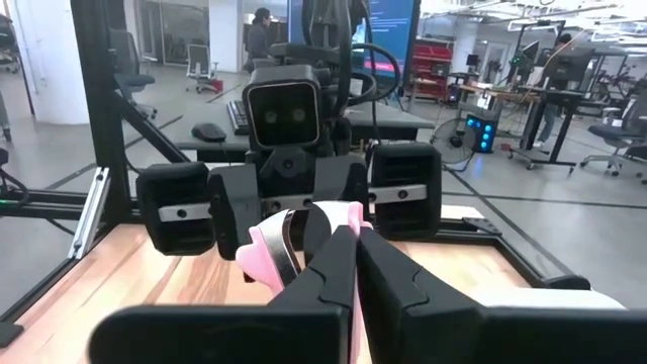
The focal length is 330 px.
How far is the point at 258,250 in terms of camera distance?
0.419 feet

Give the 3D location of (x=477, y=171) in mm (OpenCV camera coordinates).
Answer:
(1837, -138, 3921)

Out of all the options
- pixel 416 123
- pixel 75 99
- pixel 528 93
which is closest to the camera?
pixel 416 123

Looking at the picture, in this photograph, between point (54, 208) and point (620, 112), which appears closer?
point (54, 208)

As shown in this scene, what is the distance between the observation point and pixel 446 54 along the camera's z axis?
181.50 inches

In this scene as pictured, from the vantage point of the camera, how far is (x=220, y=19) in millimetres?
4270

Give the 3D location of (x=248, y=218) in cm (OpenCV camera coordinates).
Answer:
(-4.1, 2.0, 17.9)

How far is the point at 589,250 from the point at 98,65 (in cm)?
316.8

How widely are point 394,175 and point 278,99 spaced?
0.289 feet

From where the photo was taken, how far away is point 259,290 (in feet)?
1.55

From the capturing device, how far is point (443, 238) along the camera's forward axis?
0.65 metres

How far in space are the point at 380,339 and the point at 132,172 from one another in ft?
2.50

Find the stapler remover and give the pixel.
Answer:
(353,214)

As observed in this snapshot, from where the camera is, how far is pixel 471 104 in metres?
4.66

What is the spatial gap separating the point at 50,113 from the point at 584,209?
18.829ft

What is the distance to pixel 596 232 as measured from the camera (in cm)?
279.2

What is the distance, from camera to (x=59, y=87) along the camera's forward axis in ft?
11.63

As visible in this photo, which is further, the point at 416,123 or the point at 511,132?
the point at 511,132
